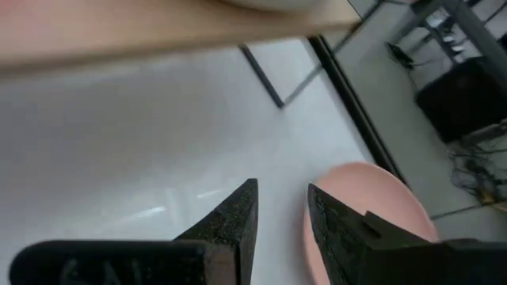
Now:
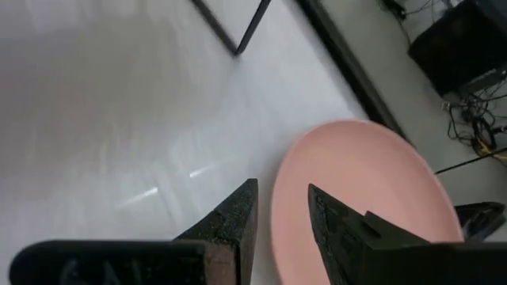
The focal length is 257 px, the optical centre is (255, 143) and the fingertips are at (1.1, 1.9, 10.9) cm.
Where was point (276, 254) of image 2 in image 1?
[312, 270]
